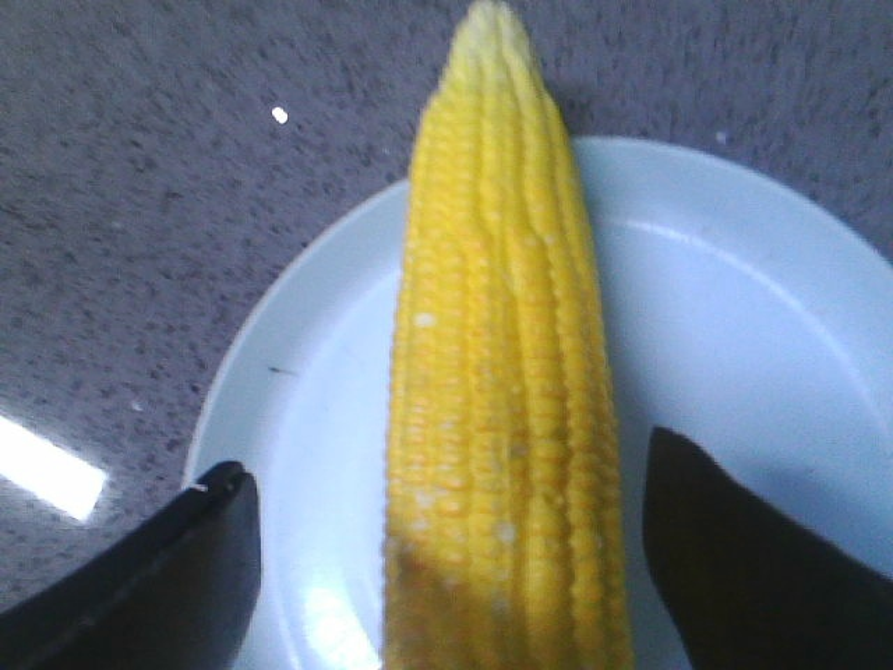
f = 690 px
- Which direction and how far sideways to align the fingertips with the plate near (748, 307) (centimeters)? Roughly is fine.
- In the left-right direction, the plate near (748, 307) is displaced from the claw by 7 cm to the right.
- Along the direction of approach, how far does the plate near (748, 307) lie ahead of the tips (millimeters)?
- The remaining forward travel before the fingers are even with the plate near (748, 307) is 65 mm.
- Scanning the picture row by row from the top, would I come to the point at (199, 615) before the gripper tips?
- No.
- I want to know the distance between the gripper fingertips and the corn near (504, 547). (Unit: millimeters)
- The separation between the fingertips and the corn near (504, 547) measures 15 mm.
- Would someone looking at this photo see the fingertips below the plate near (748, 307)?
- Yes.
